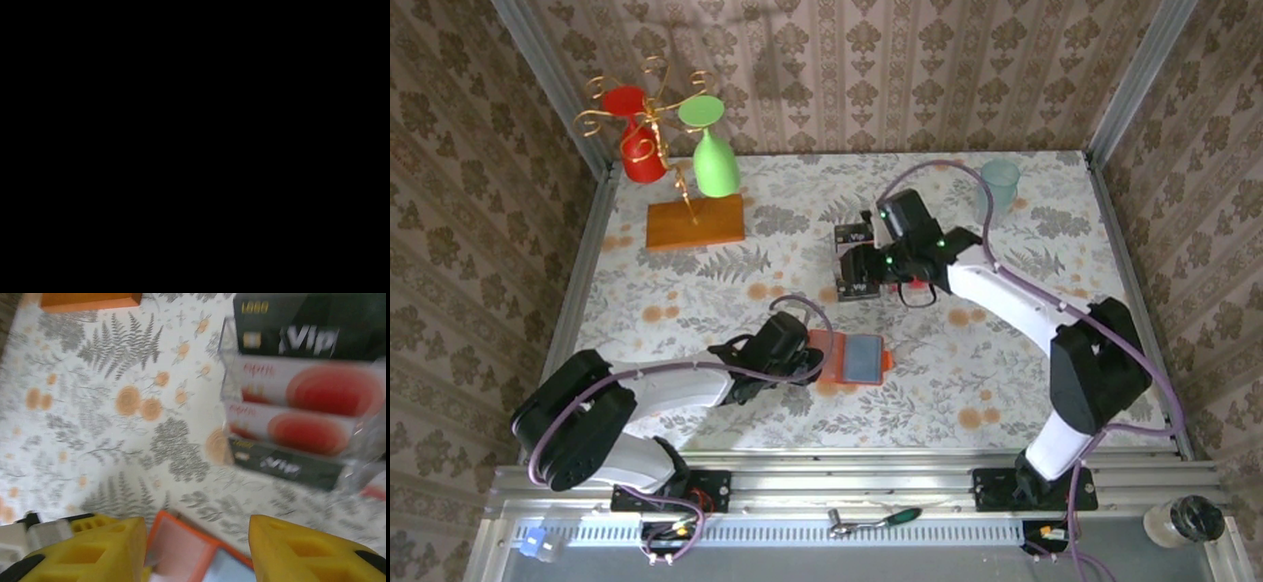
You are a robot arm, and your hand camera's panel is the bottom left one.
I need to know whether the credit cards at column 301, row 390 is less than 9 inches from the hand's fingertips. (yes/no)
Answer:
yes
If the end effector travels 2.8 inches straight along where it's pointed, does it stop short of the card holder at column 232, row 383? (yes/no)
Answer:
yes
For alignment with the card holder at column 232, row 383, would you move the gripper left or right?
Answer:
Horizontally, the card holder at column 232, row 383 is offset from the gripper to the right.
